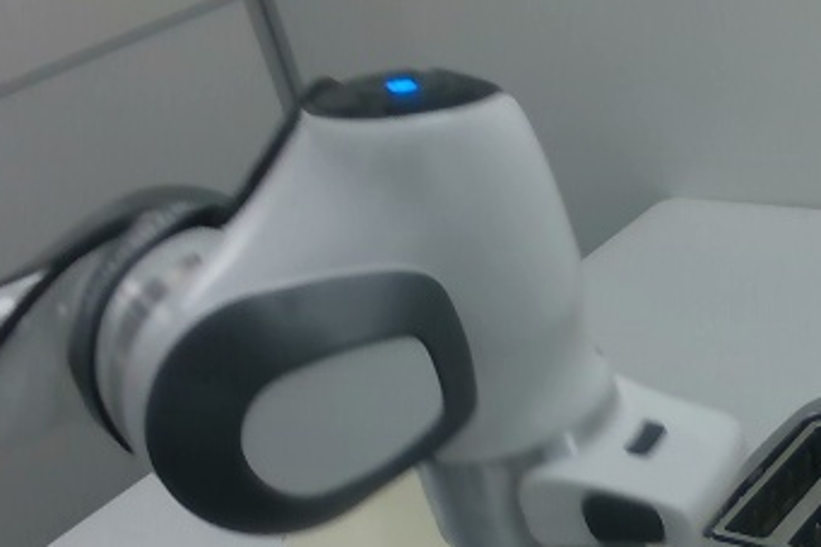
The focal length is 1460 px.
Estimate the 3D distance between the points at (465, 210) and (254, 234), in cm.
7.1
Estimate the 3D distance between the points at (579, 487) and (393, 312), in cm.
10.2
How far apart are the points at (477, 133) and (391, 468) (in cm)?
11.8
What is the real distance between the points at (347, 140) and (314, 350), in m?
0.073
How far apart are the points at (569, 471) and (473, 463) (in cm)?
3.6
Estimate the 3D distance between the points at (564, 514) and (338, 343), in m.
0.120
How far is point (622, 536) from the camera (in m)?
0.552
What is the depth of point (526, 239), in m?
0.512
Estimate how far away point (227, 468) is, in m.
0.477
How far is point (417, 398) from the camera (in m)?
0.497
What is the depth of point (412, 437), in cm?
50.0
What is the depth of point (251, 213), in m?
0.499
